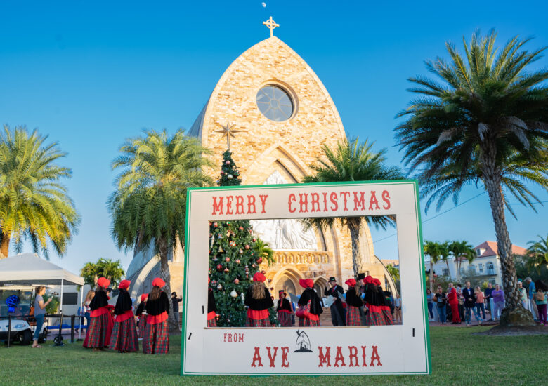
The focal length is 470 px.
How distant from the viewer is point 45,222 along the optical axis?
18.4 metres

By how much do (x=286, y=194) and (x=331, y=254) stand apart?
2164cm

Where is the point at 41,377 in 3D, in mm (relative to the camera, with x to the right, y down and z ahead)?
(-3236, 2563, 6496)

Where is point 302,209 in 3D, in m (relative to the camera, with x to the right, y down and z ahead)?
(0.43, 0.25, 7.10)

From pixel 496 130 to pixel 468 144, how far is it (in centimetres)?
89

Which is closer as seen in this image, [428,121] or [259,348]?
[259,348]

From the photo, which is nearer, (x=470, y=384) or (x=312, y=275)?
(x=470, y=384)

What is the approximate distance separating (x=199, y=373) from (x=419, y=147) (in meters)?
10.7

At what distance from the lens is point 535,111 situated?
12914 mm

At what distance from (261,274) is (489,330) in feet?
25.5

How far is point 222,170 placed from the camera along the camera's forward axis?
14.3 m

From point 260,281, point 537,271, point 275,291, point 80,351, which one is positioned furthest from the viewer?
point 537,271

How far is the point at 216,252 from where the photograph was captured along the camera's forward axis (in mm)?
12656

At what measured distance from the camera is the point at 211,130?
90.9 feet

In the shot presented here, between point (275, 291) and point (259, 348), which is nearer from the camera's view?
point (259, 348)

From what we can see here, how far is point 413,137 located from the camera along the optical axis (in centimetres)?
1446

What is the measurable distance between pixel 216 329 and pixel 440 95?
10231 mm

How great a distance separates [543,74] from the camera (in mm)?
12602

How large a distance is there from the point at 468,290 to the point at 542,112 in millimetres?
6851

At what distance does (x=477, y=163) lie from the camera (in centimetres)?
1527

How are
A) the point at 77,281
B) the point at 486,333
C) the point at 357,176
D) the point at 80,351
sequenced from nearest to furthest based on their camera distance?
the point at 80,351 < the point at 486,333 < the point at 77,281 < the point at 357,176

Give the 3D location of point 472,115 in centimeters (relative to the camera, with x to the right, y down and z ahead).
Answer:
(573, -224, 1351)

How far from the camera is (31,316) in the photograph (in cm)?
1341
